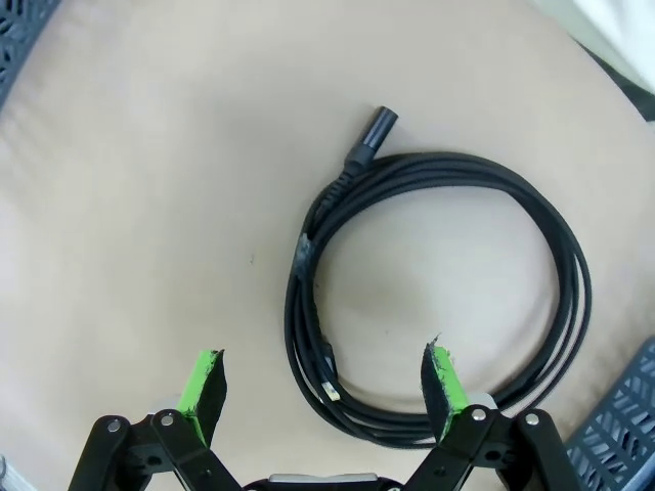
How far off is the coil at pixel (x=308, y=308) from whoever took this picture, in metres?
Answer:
0.187 m
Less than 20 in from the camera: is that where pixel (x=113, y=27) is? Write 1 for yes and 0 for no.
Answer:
1
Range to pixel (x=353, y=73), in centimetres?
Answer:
17.8 cm
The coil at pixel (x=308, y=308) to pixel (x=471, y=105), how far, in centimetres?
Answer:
13.8 cm
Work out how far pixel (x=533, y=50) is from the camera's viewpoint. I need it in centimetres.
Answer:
16.9 cm
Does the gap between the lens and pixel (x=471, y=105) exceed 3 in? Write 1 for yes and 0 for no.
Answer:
1
